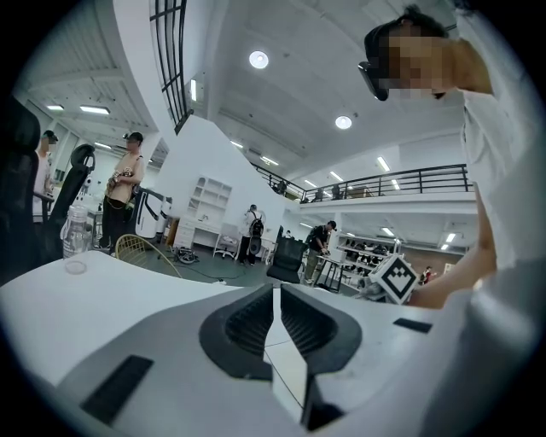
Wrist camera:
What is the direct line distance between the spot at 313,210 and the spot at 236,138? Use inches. Around 239.3 inches.
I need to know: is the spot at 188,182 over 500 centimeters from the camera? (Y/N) N
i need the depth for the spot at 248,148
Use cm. Approximately 729.5 centimeters.
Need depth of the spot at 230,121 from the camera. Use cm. The depth is 548.4 centimeters.
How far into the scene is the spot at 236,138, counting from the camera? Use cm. 675.3 centimeters, roughly.
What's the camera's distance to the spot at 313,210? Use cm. Depth: 531.4 centimeters.
